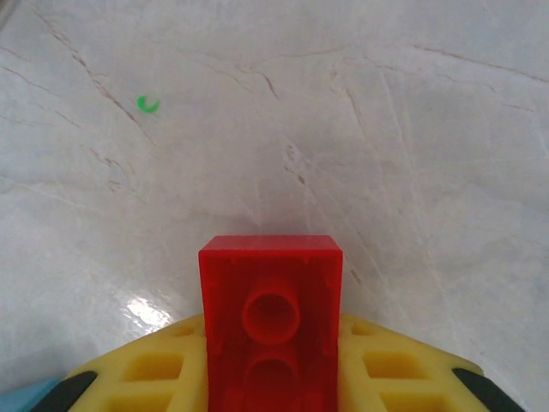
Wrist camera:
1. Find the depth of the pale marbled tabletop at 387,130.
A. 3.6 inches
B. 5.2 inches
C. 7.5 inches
A
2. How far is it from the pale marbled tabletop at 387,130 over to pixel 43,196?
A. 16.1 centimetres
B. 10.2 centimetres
B
